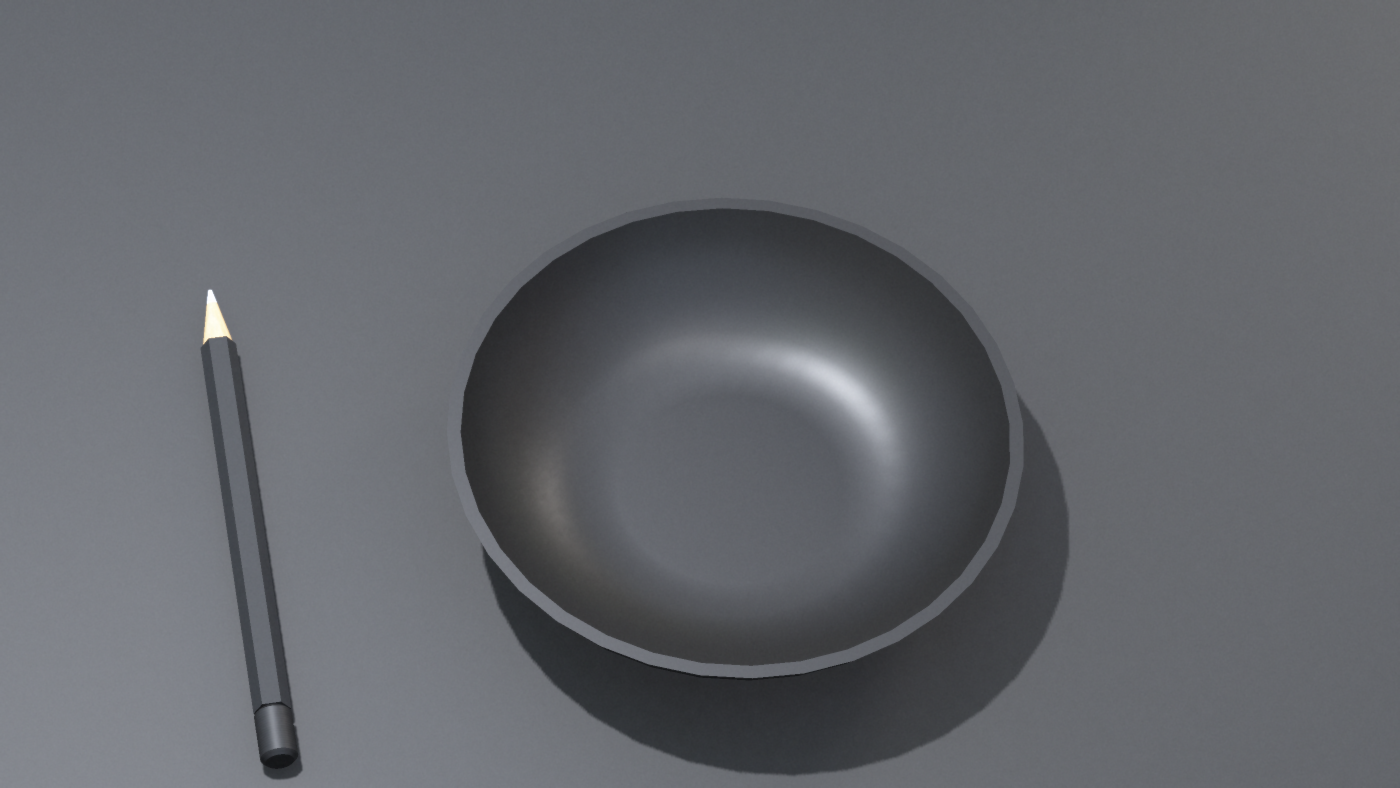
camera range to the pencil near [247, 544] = 880 mm
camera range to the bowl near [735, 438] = 906 mm
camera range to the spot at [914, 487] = 897 mm
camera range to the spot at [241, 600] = 874 mm
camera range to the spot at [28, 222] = 936 mm
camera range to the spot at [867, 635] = 862 mm
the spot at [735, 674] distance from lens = 843 mm
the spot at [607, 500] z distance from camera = 895 mm
